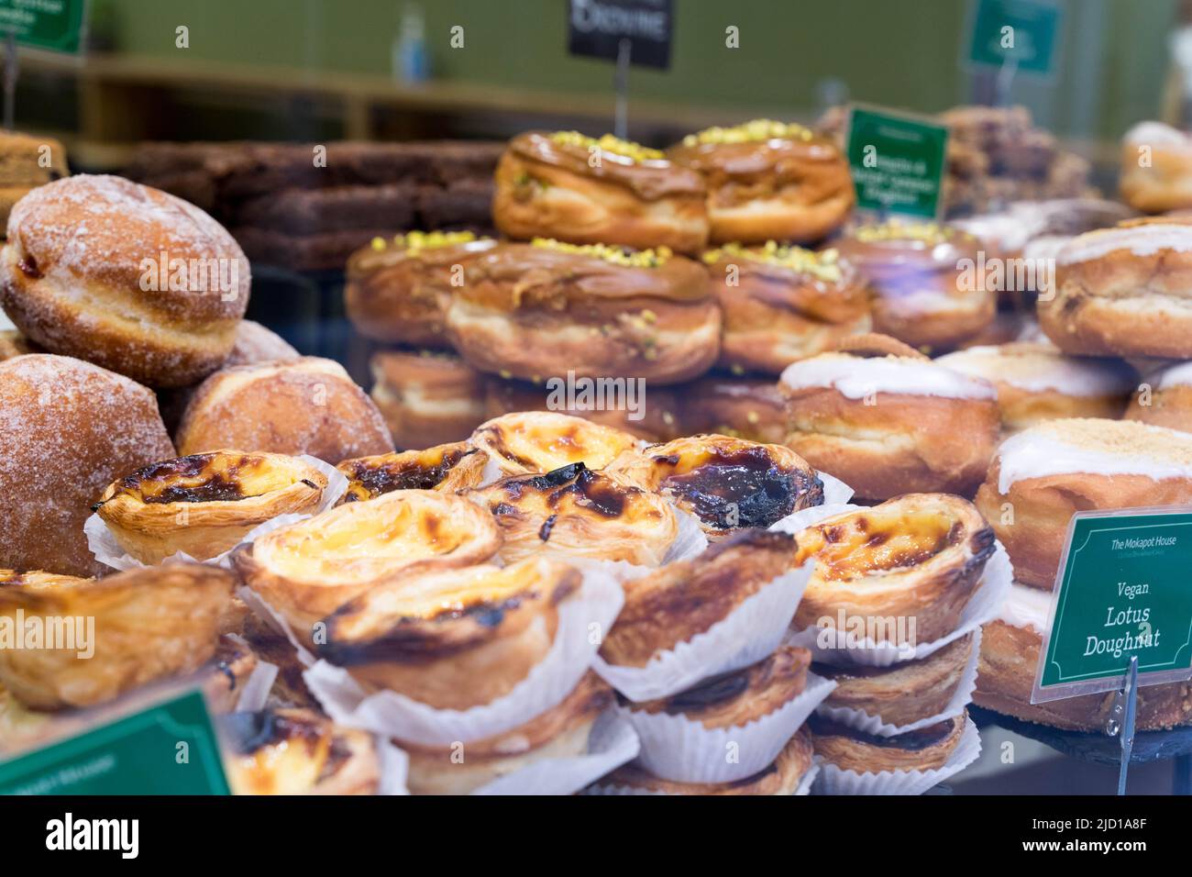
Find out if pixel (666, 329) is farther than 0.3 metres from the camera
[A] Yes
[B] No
[A]
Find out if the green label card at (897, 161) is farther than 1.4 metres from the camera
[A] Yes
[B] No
[B]
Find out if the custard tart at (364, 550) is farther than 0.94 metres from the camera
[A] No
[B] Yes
[A]
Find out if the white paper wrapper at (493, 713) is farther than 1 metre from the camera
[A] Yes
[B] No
[B]
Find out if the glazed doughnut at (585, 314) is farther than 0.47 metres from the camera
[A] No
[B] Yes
[B]
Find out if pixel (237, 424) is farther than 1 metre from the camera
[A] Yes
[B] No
[B]
